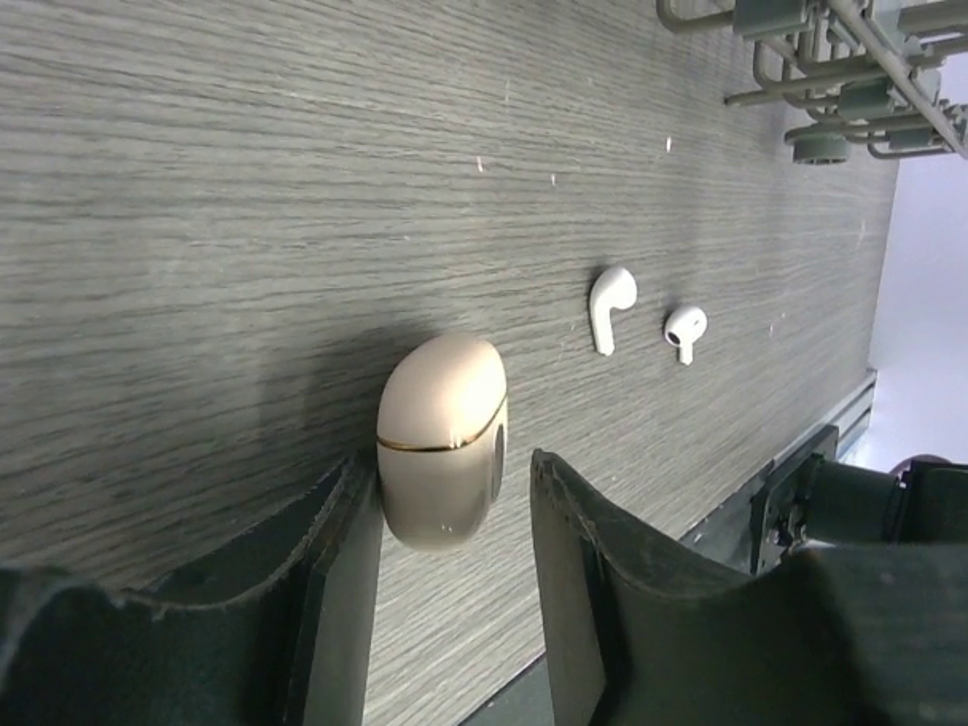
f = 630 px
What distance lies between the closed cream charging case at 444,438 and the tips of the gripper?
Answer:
Approx. 2.7 centimeters.
